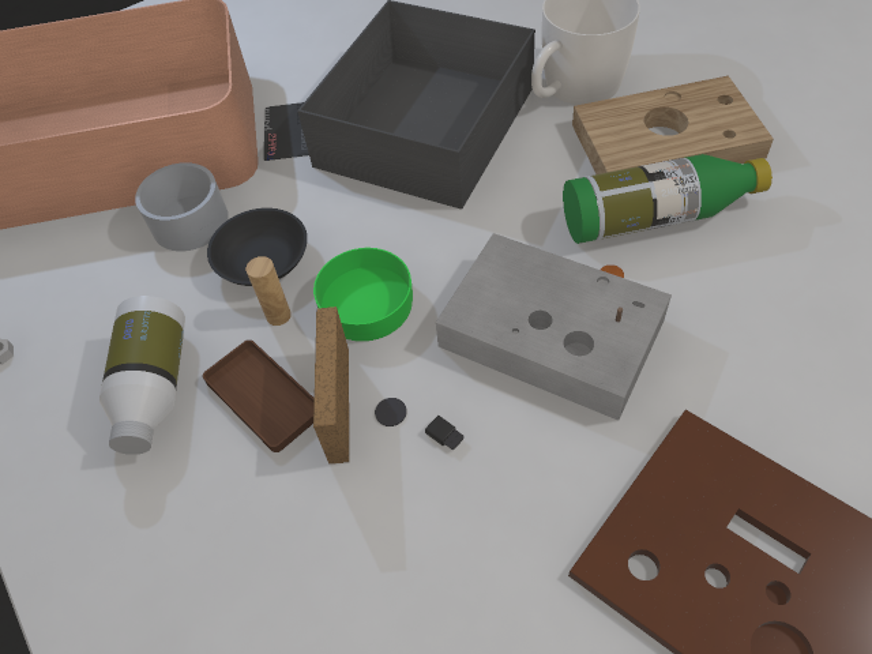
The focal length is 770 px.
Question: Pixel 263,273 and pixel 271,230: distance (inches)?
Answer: 4.6 inches

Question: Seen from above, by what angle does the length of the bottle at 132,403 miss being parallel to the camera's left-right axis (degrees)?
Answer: 85 degrees

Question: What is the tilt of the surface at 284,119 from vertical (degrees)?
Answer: 90 degrees

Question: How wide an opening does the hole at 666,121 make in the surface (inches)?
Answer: 1.7 inches

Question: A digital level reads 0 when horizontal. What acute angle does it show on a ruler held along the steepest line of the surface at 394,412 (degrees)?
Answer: 0 degrees

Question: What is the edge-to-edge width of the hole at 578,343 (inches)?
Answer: 0.9 inches

